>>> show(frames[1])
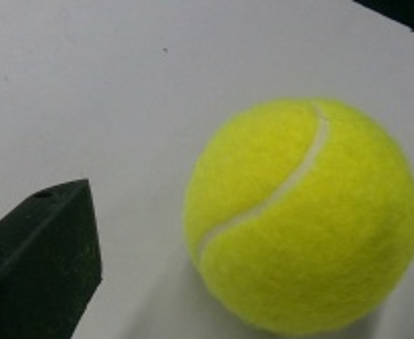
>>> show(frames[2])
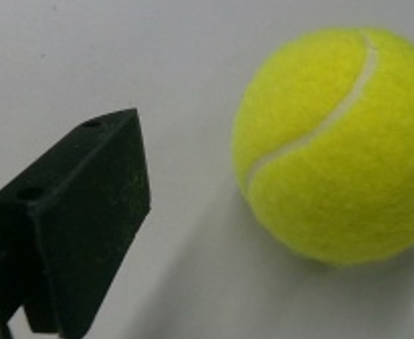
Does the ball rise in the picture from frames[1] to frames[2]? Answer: Yes
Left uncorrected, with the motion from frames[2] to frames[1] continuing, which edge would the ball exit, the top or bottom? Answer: Bottom
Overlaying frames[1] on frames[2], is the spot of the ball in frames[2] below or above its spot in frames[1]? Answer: Above
